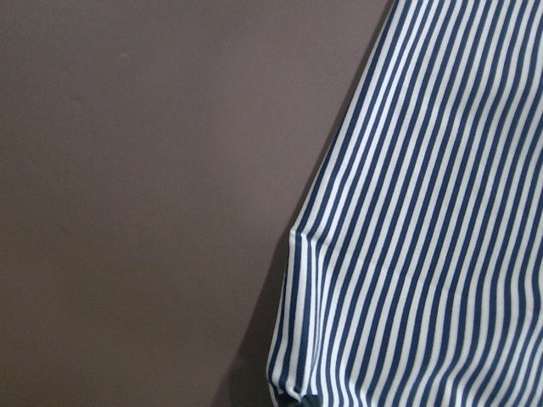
How far from the camera would you say the spot at pixel 139,313 is? No need to be exact.
Answer:
Approximately 19 cm.
How far does the camera sit from the shirt at pixel 425,237? No need to be exact.
Answer:
Depth: 20 cm.
how far the shirt at pixel 425,237 from the spot at pixel 139,313
No need to be exact.
Answer:
Close to 15 cm.
Kindly provide the distance between the spot at pixel 387,198 and the spot at pixel 449,217. No need to be exact.
Answer:
approx 3 cm
Check whether the distance from the camera to the spot at pixel 232,251 exceeds 50 cm. True or false?
Answer:
false
